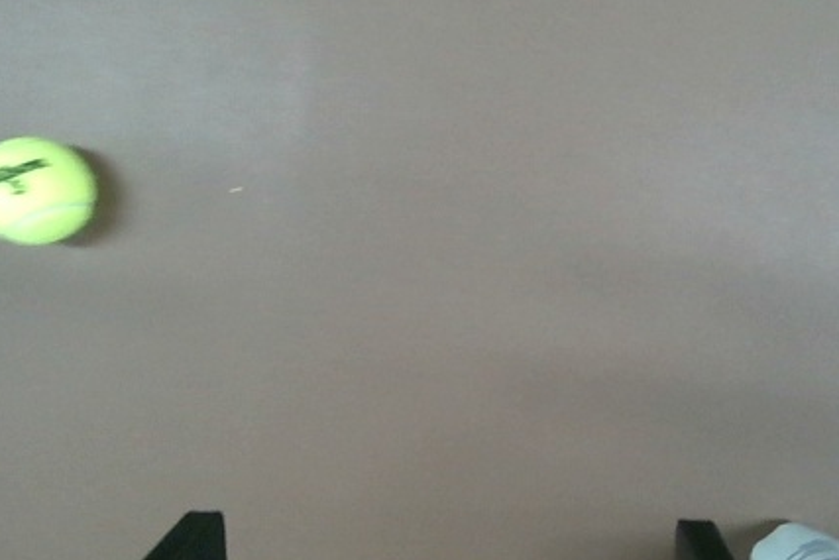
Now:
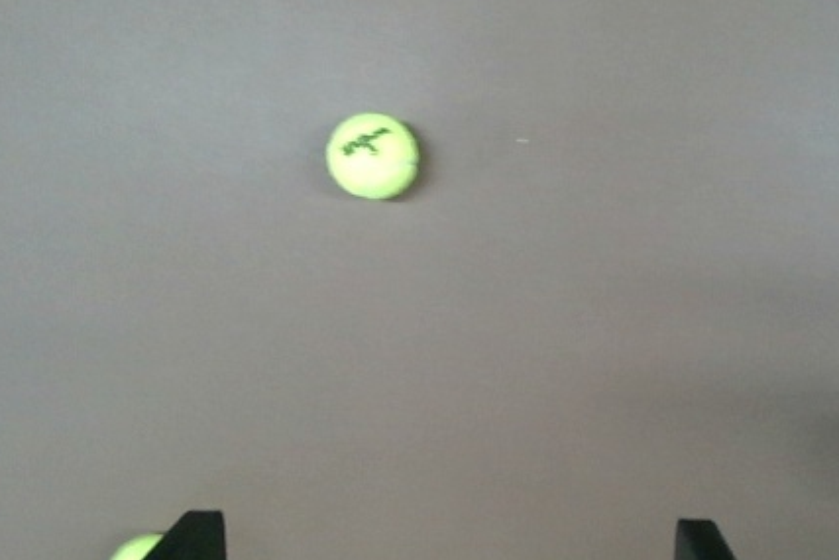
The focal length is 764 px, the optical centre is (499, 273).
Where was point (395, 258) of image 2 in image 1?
[65, 316]
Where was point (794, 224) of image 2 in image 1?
[548, 321]
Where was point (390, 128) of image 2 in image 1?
[50, 160]
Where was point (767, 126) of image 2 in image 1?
[525, 205]
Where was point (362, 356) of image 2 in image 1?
[15, 432]
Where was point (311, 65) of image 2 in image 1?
out of view
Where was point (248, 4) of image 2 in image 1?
out of view
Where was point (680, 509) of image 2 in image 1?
out of view
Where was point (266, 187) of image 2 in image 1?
out of view
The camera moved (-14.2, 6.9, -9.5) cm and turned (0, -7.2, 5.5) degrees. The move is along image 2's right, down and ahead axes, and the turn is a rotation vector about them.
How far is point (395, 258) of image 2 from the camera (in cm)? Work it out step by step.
In image 1: (65, 316)
Lens distortion: small
With the camera's turn undone = (65, 316) rotated by (0, 7.2, -5.5) degrees = (190, 348)
Disparity in x = 190 - 395 = -205 px
Pixels from centre = 190 - 499 = -309 px
Depth = (focal length * move right - pixels from centre * move ahead) / disparity = (764 * (-14.2) - (-309) * (-9.5)) / (-205) = (-10848.8 - 2935.5) / (-205) = -13784.3 / (-205) = 67.2 cm
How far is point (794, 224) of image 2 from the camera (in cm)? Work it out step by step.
In image 1: (548, 321)
Lens distortion: small
With the camera's turn undone = (548, 321) rotated by (0, 7.2, -5.5) degrees = (650, 312)
Disparity in x = 650 - 794 = -144 px
Pixels from centre = 650 - 499 = 151 px
Depth = (focal length * move right - pixels from centre * move ahead) / disparity = (764 * (-14.2) - 151 * (-9.5)) / (-144) = (-10848.8 - (-1434.5)) / (-144) = -9414.3 / (-144) = 65.4 cm
